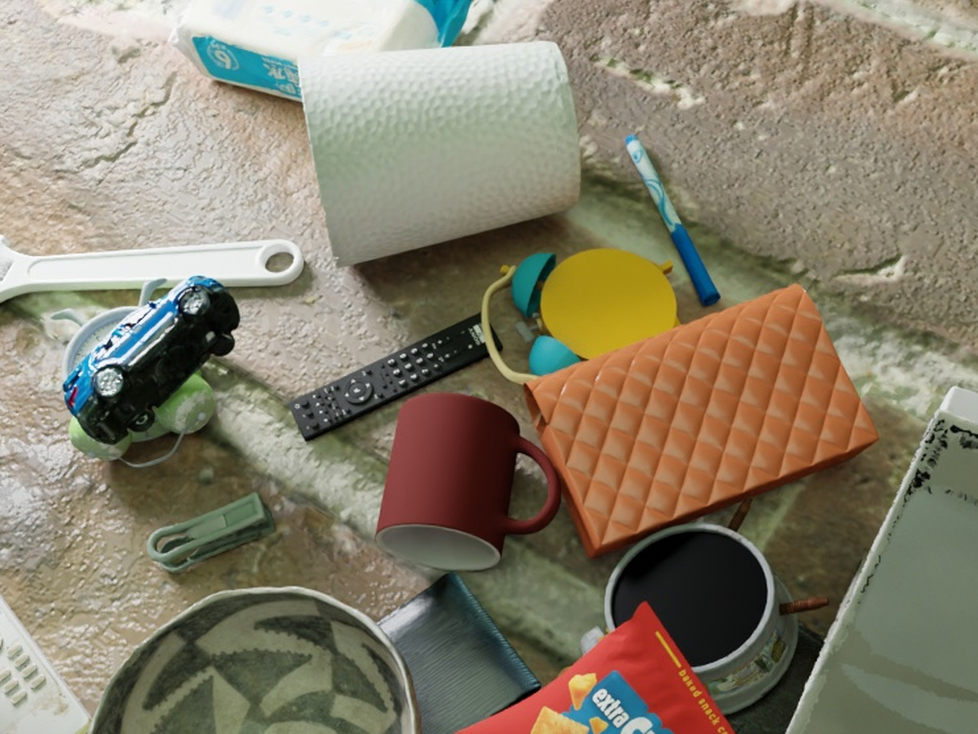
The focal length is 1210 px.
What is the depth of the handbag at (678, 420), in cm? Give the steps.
Edges: (557, 469), (841, 360)
Real span ≈ 17.7 cm
Apparent span = sqrt((841 - 557)^2 + (469 - 360)^2) = 304 px
Distance = focal length * real span / apparent span = 1210 * 17.7 / 304 = 70.5 cm
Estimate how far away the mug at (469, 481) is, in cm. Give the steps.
Edges: (382, 490), (561, 490)
Real span ≈ 10.3 cm
Apparent span = 561 - 382 = 179 px
Distance = focal length * real span / apparent span = 1210 * 10.3 / 179 = 69.6 cm
